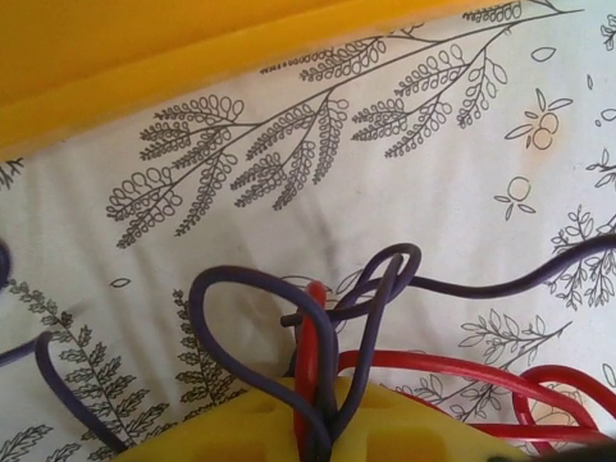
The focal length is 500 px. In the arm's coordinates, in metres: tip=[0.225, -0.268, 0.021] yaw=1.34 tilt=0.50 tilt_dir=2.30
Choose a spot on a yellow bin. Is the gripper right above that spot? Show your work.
Yellow bin: pixel (40, 27)
Where the gripper would land: (302, 390)
Gap right in the picture ≈ -0.039 m
Gap up in the picture ≈ 0.057 m
Picture right, in the arm's axes = (cos(yaw), sin(yaw)) = (cos(1.34), sin(1.34)) = (0.229, 0.973)
Picture up, in the arm's axes = (-sin(yaw), cos(yaw)) = (-0.973, 0.229)
Move = gap right · picture right + gap up · picture up = -0.039 · (0.229, 0.973) + 0.057 · (-0.973, 0.229) = (-0.064, -0.025) m
Goal = tip + move = (0.225, -0.268) + (-0.064, -0.025) = (0.161, -0.293) m
Length of the move = √((-0.064)² + (-0.025)²) = 0.069 m
Lined up (within 0.02 m)? 0.069 ≥ 0.02, so no
